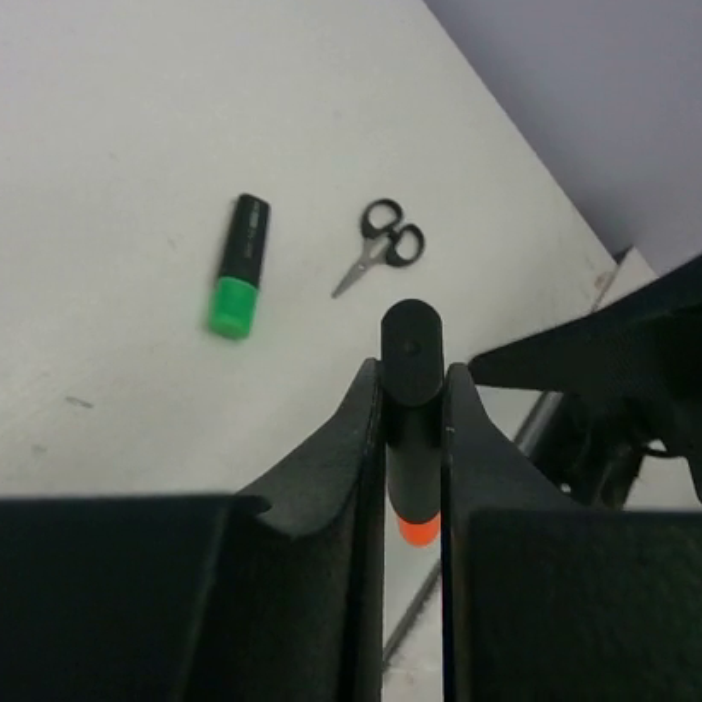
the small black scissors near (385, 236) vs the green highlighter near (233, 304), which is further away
It would be the small black scissors.
